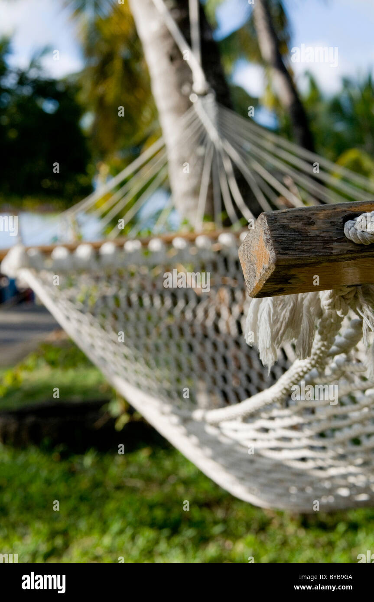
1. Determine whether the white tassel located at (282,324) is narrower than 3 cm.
no
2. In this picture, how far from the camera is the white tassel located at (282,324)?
Around 66.5 cm.
